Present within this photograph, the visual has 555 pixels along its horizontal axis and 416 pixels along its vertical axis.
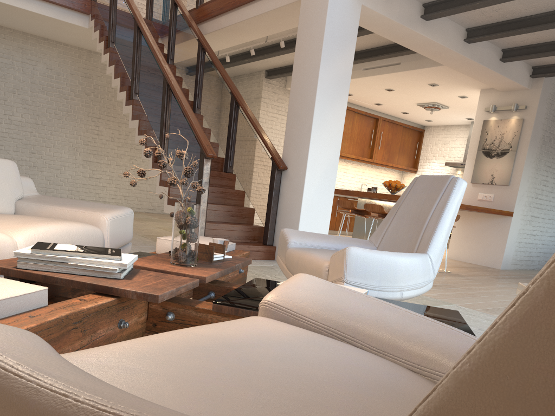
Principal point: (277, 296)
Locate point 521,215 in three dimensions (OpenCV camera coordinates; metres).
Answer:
(3.92, -1.29, 7.58)

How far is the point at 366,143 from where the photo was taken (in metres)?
10.8

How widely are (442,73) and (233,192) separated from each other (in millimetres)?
3966

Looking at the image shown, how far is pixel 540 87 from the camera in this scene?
7033 millimetres

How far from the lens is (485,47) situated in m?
6.25

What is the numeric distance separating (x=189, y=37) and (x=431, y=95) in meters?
4.46

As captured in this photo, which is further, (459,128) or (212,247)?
(459,128)

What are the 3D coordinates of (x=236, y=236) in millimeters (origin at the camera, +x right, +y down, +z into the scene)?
(-462, -667, 5334)

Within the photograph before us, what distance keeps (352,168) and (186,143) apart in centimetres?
691

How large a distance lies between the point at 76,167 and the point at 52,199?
246 inches

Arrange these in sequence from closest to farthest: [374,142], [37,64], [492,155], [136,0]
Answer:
[492,155], [37,64], [136,0], [374,142]

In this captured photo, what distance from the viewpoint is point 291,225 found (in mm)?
5170

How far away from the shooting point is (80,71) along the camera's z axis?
8.65 meters

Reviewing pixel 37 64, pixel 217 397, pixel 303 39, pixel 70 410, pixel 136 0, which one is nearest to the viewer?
pixel 70 410

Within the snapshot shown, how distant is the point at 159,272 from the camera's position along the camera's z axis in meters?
1.91

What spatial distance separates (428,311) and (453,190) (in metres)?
1.19

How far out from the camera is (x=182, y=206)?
2.04m

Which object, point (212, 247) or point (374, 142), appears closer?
point (212, 247)

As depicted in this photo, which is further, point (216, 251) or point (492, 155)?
point (492, 155)

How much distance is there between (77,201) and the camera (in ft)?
11.3

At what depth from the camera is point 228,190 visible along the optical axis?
18.7 feet

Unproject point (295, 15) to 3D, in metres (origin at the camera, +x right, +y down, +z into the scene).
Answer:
(0.22, -3.39, 5.71)

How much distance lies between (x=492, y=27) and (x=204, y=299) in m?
5.65
